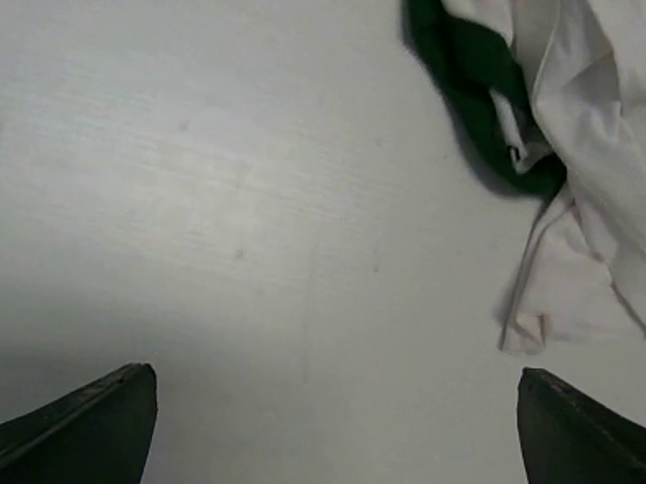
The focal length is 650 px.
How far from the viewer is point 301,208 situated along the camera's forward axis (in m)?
0.30

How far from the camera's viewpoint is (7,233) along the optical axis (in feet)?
0.86

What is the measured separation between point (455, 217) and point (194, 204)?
130mm

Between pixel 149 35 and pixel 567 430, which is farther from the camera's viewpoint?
pixel 149 35

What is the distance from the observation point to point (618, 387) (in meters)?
0.37

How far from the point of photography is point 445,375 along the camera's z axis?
33.0cm

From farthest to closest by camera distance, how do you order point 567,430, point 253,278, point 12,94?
point 253,278 → point 12,94 → point 567,430

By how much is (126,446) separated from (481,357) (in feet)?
0.79

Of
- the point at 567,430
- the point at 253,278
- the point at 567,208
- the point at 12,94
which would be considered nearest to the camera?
the point at 567,430

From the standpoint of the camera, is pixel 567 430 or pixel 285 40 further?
pixel 285 40

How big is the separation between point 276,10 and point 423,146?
9.2cm

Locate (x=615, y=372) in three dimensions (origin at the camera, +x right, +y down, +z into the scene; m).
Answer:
(0.173, 0.077, 0.369)

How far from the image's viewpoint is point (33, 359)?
10.47 inches

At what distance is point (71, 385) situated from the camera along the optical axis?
0.27 meters

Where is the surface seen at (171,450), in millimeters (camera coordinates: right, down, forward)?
(-68, 93, 284)

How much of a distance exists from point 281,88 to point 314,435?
162 mm

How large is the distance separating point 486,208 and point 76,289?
201 mm

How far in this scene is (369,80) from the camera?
31.4cm

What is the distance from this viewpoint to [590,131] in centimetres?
30.5

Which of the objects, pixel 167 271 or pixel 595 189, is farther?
pixel 595 189

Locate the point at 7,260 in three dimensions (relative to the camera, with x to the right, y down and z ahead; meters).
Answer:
(-0.125, 0.008, 0.263)

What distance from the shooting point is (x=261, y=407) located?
0.975ft

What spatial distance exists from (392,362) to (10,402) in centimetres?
17.1
